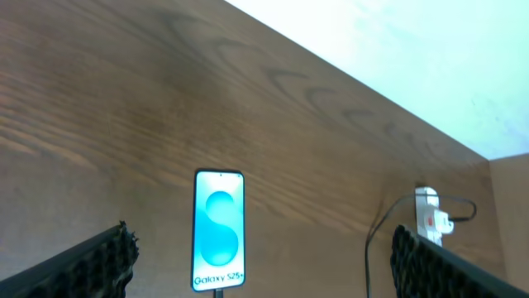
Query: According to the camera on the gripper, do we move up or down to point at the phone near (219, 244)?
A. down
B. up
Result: A.
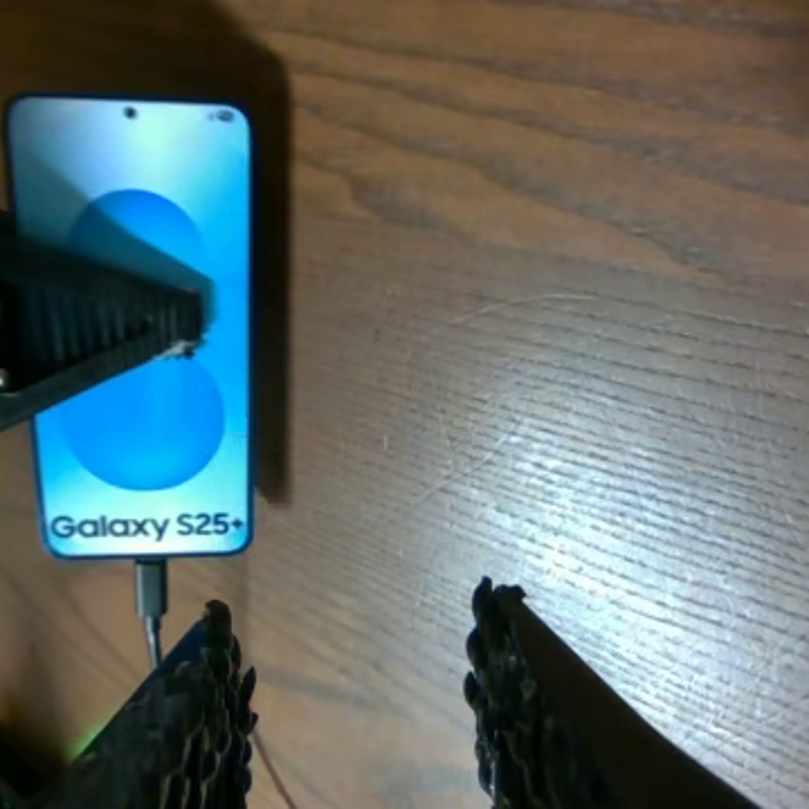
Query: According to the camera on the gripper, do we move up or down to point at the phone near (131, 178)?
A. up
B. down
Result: A.
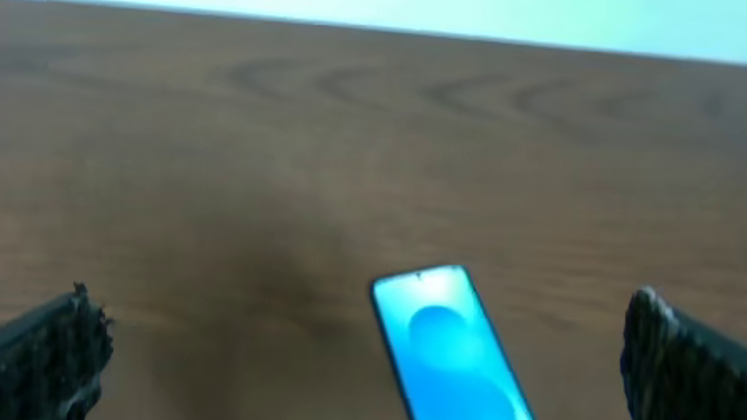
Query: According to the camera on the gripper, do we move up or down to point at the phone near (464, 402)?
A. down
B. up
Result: A.
